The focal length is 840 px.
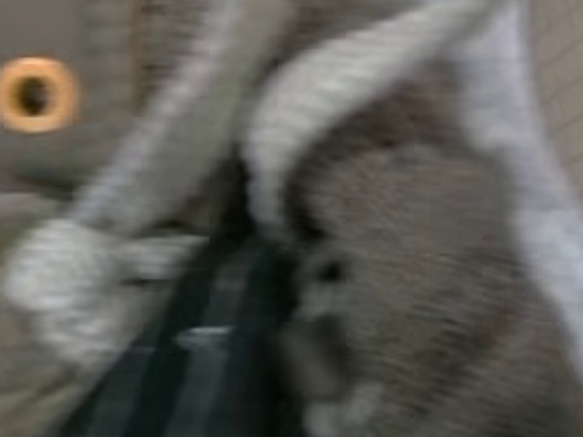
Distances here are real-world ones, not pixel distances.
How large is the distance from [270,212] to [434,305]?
0.78 inches

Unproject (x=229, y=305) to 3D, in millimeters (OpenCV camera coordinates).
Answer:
(-5, 8, 79)

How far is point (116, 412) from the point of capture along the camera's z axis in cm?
7.1

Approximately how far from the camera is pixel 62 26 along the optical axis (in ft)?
0.31

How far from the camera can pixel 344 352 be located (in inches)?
3.15

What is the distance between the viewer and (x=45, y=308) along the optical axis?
0.288 feet

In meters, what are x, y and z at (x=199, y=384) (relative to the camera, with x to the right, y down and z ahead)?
(-0.007, 0.014, 0.071)

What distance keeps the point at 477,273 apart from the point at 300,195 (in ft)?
0.06

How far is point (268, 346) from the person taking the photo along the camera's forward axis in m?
0.08

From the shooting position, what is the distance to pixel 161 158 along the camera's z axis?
0.08 meters

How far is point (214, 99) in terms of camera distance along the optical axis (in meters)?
0.08

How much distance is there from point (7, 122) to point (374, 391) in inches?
1.82

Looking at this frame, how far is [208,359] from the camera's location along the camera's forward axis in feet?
0.24

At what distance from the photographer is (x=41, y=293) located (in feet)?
0.29

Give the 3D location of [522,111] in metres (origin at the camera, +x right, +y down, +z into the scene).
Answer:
(0.028, -0.013, 0.100)

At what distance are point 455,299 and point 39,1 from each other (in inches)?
2.22

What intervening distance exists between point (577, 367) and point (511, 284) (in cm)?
1.1
